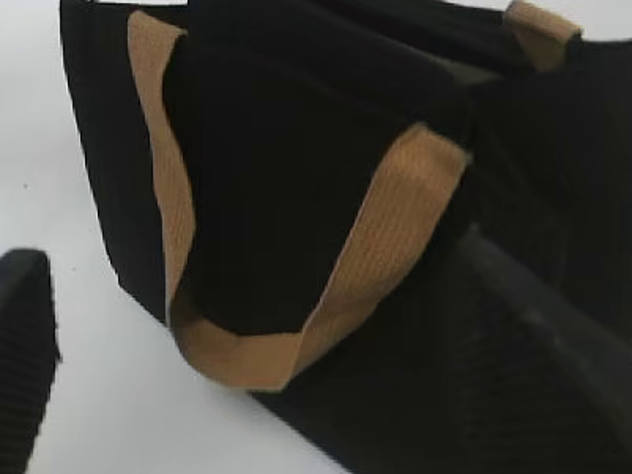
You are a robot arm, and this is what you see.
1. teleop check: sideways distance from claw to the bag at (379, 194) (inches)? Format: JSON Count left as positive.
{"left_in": -1.8}
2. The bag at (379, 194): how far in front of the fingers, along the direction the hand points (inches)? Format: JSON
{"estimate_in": 5.0}
